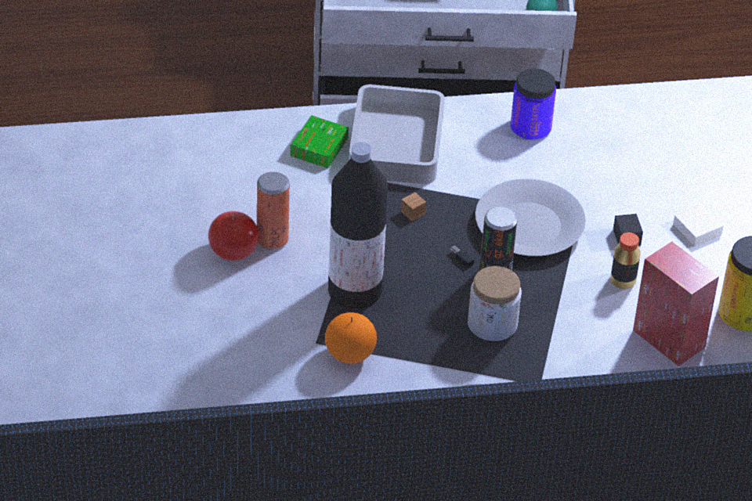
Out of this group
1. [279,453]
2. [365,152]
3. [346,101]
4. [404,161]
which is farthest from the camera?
[346,101]

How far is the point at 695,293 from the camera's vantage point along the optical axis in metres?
3.77

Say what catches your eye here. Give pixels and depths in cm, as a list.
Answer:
- can (498,238): 391.0 cm

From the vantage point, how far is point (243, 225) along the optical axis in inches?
156.14

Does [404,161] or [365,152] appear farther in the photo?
[404,161]

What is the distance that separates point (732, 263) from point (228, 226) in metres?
0.81

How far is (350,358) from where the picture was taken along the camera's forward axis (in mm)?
3818

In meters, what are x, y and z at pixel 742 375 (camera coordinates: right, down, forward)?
(0.521, 0.178, 3.482)

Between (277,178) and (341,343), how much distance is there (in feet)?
1.04

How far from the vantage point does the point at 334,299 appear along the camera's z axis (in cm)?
394.9

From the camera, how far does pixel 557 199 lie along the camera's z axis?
412.1 centimetres

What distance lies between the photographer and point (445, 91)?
5497 mm

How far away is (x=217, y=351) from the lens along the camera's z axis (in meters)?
3.87

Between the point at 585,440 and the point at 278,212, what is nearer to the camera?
the point at 585,440

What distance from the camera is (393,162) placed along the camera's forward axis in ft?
13.54

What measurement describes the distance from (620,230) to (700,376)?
61.5cm

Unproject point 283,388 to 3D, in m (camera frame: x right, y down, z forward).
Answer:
(-0.145, 0.216, 3.817)

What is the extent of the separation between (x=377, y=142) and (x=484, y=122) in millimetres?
198
